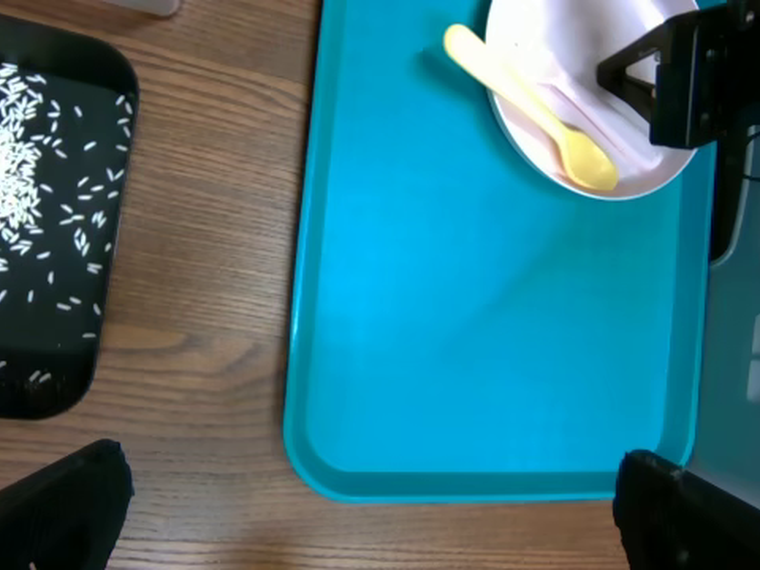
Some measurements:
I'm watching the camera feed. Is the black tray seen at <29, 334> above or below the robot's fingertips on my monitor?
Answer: above
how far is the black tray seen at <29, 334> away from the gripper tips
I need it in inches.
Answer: 10.1 inches
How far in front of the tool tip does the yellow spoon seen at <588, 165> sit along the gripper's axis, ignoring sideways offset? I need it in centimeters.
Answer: 28.0 centimeters
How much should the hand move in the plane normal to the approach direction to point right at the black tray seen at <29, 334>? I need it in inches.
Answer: left 7.2 inches; down 2.8 inches
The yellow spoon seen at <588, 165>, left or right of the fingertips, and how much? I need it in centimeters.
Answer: right 14.6 centimeters
